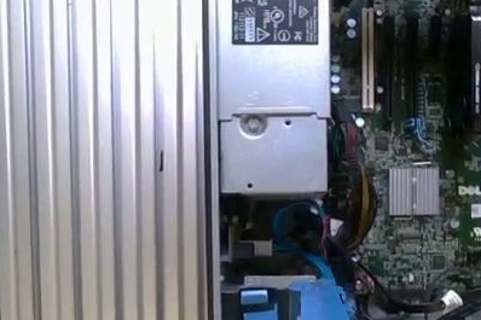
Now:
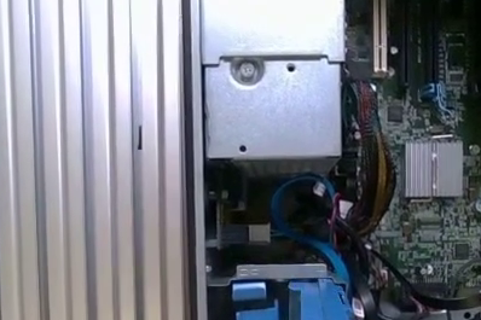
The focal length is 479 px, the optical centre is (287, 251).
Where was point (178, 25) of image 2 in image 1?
[195, 66]
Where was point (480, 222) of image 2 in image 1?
[455, 237]
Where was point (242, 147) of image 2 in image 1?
[249, 185]
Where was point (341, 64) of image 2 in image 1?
[327, 119]
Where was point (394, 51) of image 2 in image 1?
[380, 90]
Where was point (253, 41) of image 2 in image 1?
[258, 102]
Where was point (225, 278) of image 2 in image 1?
[235, 286]
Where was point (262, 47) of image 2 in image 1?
[265, 106]
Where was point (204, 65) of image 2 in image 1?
[220, 120]
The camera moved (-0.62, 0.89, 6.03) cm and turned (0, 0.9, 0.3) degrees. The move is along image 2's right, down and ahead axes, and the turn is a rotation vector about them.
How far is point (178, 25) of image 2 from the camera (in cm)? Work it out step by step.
Match in image 1: (195, 66)
Lens distortion: small
With the camera's turn undone = (195, 66) rotated by (0, -0.9, -0.3) degrees = (186, 66)
Parallax in y = 66 − 25 = 41 px
Pixels from centre = 66 − 251 = -185 px
Depth = (focal length × move down − pixels from centre × move ahead) / parallax = (479 × 0.89 − (-185) × 6.03) / 41 = (426.31 − (-1115.55)) / 41 = 1541.86 / 41 = 37.6 cm
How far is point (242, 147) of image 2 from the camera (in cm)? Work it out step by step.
Match in image 1: (249, 185)
Lens distortion: small
With the camera's turn undone = (249, 185) rotated by (0, -0.9, -0.3) degrees = (241, 185)
Parallax in y = 185 − 147 = 38 px
Pixels from centre = 185 − 251 = -66 px
Depth = (focal length × move down − pixels from centre × move ahead) / parallax = (479 × 0.89 − (-66) × 6.03) / 38 = (426.31 − (-397.98)) / 38 = 824.29 / 38 = 21.7 cm
